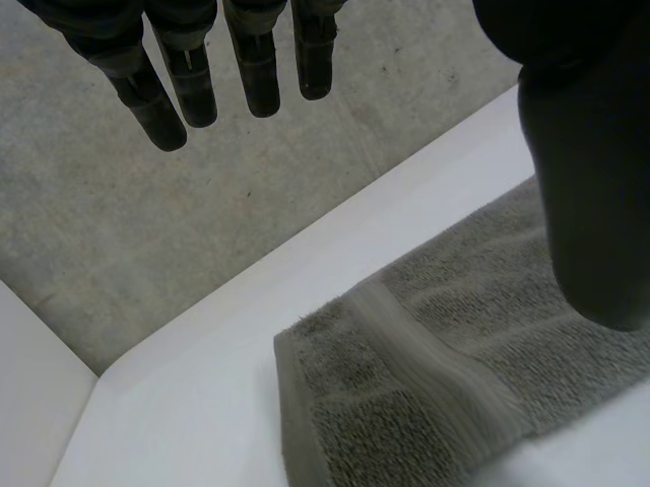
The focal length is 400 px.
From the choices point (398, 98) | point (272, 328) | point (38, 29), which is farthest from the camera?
point (398, 98)

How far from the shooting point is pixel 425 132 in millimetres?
717

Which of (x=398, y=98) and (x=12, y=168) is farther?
(x=398, y=98)

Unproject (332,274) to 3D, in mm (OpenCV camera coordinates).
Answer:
(8, 32, 459)

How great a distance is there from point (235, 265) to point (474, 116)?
0.499 metres

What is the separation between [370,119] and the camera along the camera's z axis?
0.681 meters

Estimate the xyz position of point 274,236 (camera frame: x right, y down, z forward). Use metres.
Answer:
(-0.086, -0.017, 0.670)

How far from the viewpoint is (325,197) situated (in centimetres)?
68.4

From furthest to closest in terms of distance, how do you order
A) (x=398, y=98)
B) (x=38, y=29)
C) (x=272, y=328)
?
(x=398, y=98) → (x=38, y=29) → (x=272, y=328)

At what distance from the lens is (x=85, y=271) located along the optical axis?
1.943 ft

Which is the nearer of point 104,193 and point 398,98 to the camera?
point 104,193

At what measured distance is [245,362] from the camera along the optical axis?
390 millimetres

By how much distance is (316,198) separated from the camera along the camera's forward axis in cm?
67.9

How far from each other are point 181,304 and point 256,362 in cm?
31.2

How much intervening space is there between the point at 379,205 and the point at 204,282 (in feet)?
1.009

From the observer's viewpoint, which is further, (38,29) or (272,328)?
(38,29)

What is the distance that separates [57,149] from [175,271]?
0.235 m

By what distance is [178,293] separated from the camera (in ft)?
2.097

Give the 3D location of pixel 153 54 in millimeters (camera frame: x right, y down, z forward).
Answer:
(-245, -274, 562)

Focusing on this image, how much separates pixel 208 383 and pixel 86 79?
1.478 feet

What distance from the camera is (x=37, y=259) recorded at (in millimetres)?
570

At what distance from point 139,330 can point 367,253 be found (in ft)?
1.328

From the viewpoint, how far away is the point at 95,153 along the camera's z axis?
0.567m
